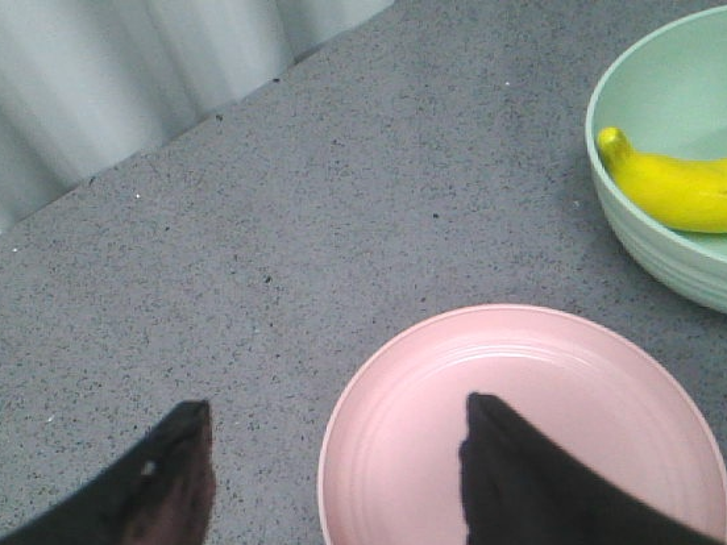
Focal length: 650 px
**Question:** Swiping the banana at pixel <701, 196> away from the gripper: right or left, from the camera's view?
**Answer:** Right

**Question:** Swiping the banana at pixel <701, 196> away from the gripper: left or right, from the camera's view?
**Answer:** Right

